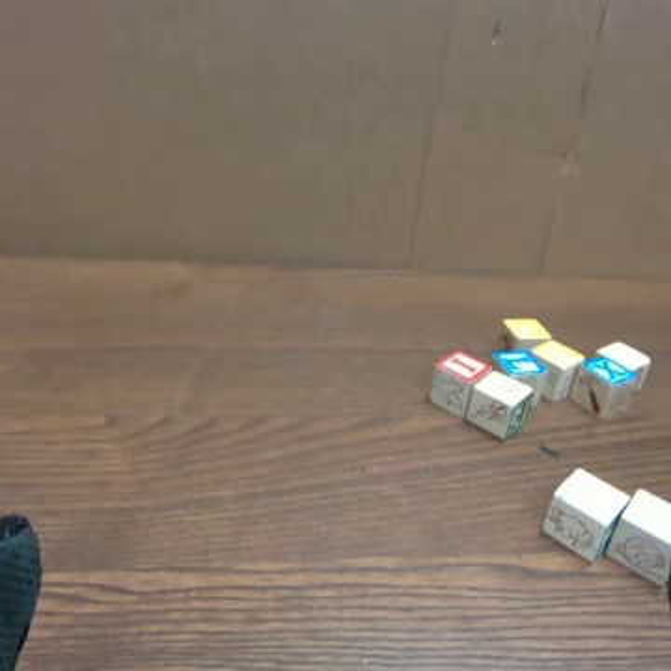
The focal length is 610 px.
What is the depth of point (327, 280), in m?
0.598
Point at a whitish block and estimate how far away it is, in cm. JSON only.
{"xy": [589, 502], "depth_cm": 31.4}
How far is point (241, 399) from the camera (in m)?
0.415
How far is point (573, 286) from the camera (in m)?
0.639
